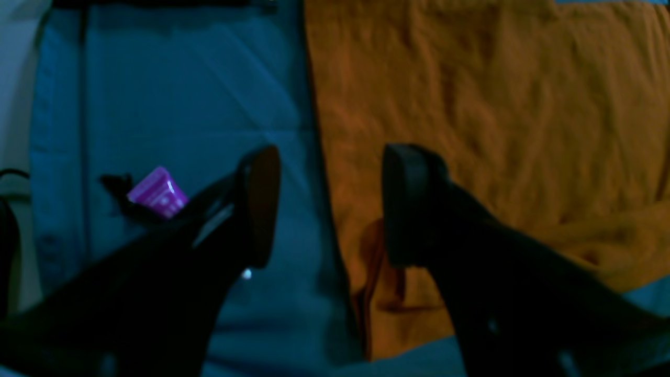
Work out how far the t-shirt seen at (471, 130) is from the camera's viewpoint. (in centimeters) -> Approx. 21.4 cm
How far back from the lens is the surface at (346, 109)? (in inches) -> Approx. 7.9 in
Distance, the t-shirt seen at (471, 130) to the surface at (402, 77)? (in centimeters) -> Approx. 6.6 cm
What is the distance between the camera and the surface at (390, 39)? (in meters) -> Approx. 0.208 m
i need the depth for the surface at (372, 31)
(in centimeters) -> Approx. 20.6 cm
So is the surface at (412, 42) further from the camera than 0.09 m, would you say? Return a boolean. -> True
